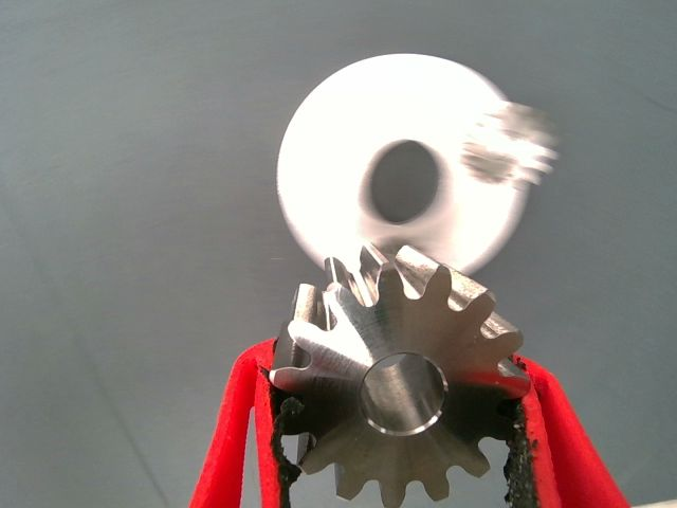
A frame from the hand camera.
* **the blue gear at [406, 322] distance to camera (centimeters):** can't see any blue gear
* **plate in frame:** 1
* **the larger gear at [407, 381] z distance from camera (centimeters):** 8.3
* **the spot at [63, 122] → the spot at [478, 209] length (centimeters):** 24.3
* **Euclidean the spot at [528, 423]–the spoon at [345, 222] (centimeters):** not in this picture
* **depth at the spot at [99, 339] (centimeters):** 27.7
